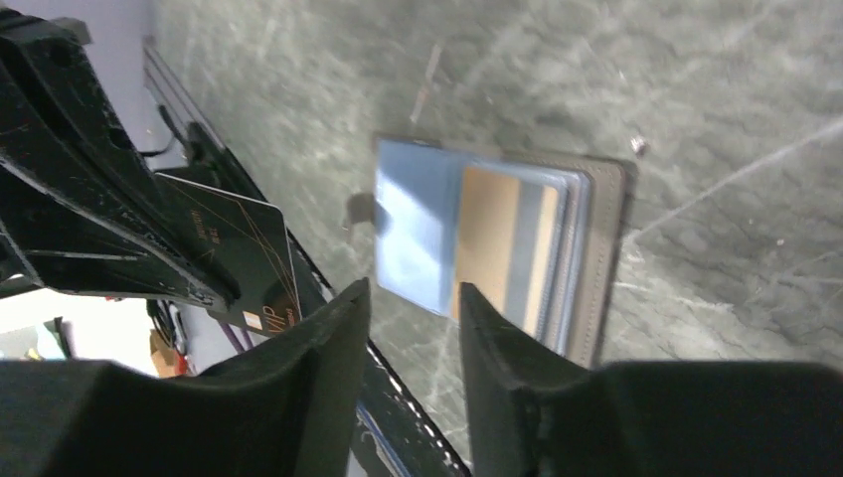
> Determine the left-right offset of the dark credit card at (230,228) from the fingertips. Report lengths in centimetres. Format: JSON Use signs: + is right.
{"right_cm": -7.1}
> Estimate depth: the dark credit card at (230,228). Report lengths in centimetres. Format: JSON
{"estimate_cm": 16.5}
